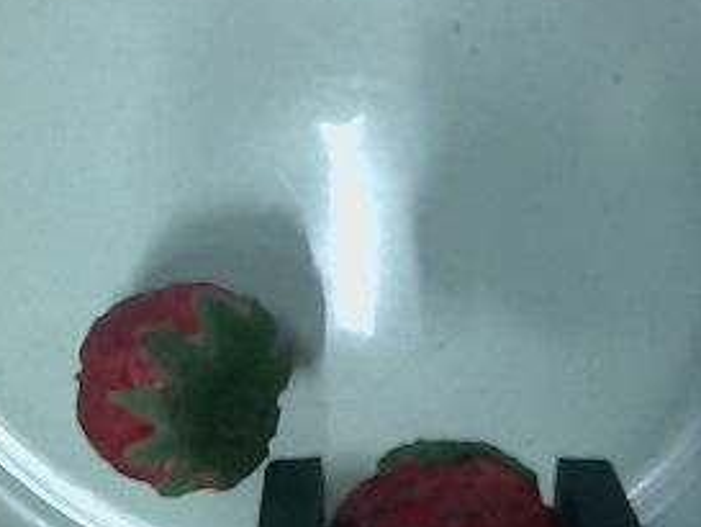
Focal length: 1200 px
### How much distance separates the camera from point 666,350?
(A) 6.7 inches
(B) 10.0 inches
(A) 6.7 inches

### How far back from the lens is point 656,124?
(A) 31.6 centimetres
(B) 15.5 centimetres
(B) 15.5 centimetres

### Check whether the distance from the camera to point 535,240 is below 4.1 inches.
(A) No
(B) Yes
(A) No

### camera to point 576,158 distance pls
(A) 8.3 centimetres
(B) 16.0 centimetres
(B) 16.0 centimetres

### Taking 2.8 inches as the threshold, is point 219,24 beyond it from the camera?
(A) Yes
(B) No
(A) Yes

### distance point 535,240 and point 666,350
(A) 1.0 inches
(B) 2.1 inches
(A) 1.0 inches

